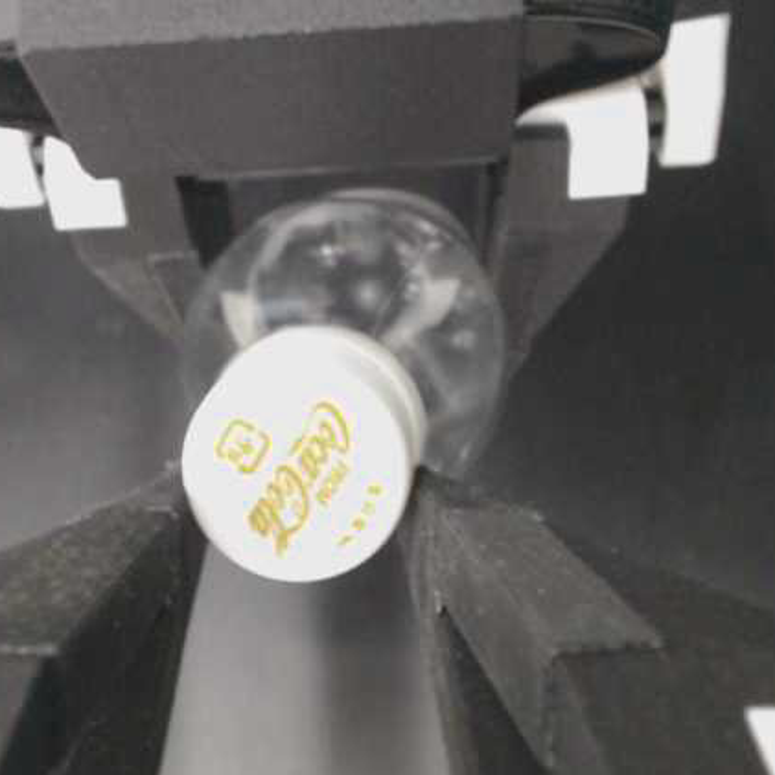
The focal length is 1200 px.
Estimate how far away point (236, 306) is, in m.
0.222
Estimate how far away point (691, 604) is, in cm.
9.9
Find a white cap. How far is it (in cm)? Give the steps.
Location: (304, 446)
Edge pixels: (263, 575), (340, 328)
Apparent span = sqrt((340 - 263)**2 + (575 - 328)**2) = 259 px
True span ~ 3.4 cm
Distance from the camera = focal length * true span / apparent span = 1200 * 3.4 / 259 = 15.8 cm
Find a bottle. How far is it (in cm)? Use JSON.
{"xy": [345, 341], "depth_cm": 15.4}
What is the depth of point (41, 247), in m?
0.363
